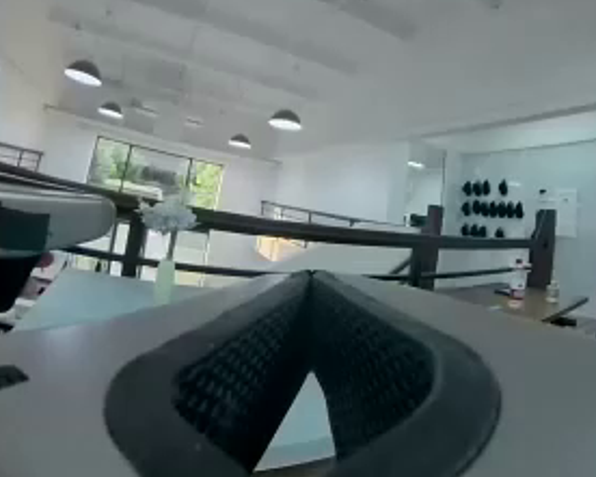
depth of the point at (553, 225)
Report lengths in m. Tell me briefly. The range from the camera to the point at (553, 225) is 2.50 meters.
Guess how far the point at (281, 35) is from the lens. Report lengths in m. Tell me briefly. In camera coordinates, the point at (281, 35) has a depth of 4.26 meters.
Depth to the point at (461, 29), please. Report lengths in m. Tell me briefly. Along the camera's viewing axis, the point at (461, 29) is 3.03 meters out.
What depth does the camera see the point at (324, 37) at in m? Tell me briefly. The estimated depth of the point at (324, 37) from the camera is 4.16 meters.
